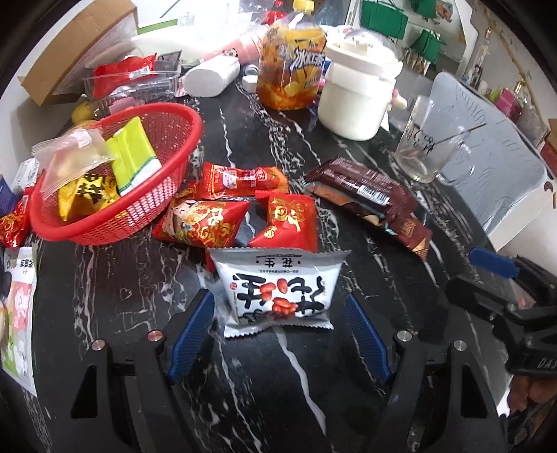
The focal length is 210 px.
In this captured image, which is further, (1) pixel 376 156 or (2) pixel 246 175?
(1) pixel 376 156

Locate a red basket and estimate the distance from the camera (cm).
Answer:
[146, 212], 12.6 cm

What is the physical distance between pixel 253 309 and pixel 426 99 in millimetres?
309

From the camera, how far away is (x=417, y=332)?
13.3 cm

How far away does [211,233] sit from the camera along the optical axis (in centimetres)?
12.6

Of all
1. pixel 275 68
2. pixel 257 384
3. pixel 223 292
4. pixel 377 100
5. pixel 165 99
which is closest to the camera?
pixel 257 384

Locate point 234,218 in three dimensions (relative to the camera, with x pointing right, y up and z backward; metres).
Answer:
(-0.027, 0.011, -0.135)

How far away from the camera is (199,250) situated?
0.152 meters

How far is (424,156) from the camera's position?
214 mm

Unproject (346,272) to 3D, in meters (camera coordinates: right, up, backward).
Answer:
(0.054, -0.028, -0.158)

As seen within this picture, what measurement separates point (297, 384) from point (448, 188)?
0.353 metres

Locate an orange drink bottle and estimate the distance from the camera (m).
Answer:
[292, 66], 0.232 m

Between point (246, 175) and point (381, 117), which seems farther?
point (381, 117)

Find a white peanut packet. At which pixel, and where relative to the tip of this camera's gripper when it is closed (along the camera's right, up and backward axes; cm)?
(278, 289), offset (0.1, 0.6, 1.7)

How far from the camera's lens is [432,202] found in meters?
0.229

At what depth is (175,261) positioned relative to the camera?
14.4 cm

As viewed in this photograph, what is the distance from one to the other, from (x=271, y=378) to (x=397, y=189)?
0.180m

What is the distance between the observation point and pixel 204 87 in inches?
11.75

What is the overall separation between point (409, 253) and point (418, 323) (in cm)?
6.9

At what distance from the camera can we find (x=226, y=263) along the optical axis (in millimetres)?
114
